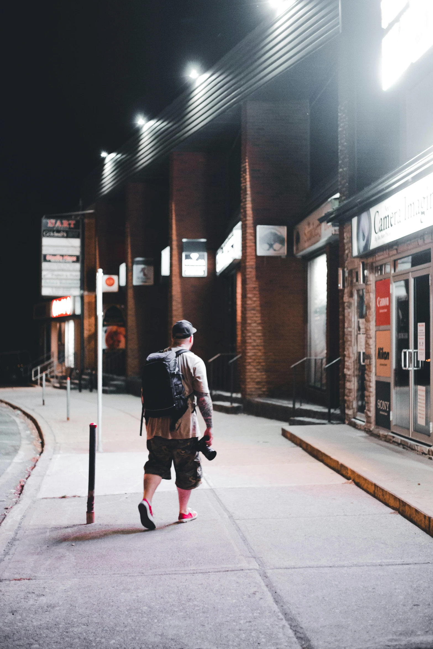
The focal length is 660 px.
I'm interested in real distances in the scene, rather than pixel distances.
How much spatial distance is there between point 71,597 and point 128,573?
0.54 m

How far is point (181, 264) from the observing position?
862 inches

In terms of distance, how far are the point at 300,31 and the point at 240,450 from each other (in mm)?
9287

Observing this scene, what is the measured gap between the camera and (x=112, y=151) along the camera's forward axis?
27.7 metres

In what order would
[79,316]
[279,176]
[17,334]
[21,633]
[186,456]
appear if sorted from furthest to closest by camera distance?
[17,334], [79,316], [279,176], [186,456], [21,633]

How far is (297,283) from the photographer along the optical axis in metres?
16.8

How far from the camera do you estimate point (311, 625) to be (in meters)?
3.75

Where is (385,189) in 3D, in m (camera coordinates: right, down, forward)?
(2.36, -1.89, 9.17)

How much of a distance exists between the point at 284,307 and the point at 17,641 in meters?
13.7

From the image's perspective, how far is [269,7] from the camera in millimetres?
15312

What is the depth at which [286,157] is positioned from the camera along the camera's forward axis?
16.7 m

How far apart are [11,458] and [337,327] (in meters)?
7.22

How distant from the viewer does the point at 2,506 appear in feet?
23.4

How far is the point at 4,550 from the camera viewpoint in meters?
5.29

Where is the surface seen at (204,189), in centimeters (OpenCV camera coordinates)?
(-39, -447, 2173)

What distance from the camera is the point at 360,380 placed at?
11.5 m

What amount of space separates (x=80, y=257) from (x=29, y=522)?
2305 cm

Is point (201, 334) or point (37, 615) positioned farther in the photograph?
point (201, 334)

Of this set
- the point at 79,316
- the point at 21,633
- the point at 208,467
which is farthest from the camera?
the point at 79,316

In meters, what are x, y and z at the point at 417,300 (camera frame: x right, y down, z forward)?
(2.77, -0.33, 9.05)

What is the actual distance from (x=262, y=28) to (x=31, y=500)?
12.9 m

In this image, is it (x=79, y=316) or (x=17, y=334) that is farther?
(x=17, y=334)

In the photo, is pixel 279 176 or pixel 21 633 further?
pixel 279 176
